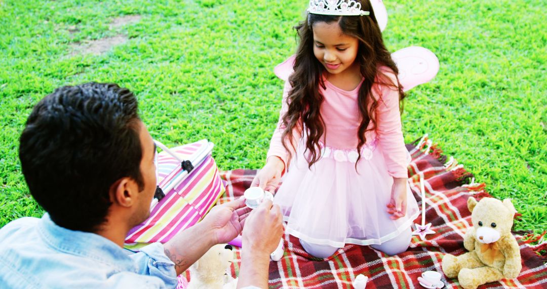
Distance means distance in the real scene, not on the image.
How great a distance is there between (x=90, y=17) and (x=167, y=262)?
4.50 m

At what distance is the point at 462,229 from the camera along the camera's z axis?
2.71 m

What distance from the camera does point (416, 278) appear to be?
96.9 inches

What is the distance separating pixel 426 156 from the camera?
10.8 feet

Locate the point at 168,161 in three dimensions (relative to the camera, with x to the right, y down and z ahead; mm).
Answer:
(-646, 108, 2820)

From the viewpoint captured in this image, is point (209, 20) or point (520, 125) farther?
point (209, 20)

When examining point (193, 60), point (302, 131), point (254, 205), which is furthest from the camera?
point (193, 60)

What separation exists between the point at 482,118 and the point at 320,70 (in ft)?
6.38

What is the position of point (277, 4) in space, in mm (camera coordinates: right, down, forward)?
(45, -1637, 5355)

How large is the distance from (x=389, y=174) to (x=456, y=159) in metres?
1.02

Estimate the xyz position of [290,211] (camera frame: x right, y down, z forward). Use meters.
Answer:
(0.10, 0.38, 2.61)

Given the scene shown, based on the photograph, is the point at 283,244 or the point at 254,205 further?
the point at 283,244

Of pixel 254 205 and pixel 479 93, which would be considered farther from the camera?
pixel 479 93

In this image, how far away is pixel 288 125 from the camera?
2.36m

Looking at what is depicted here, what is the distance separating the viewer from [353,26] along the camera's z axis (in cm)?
195

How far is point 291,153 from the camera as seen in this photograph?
8.22 ft

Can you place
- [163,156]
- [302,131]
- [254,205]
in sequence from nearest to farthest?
[254,205]
[302,131]
[163,156]

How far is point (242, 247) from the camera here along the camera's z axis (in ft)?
5.93

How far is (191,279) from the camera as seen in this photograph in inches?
88.8

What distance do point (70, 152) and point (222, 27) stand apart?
13.2 ft

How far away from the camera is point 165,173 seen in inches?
107

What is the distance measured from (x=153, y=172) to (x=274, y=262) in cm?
131

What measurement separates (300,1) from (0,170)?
3.66 metres
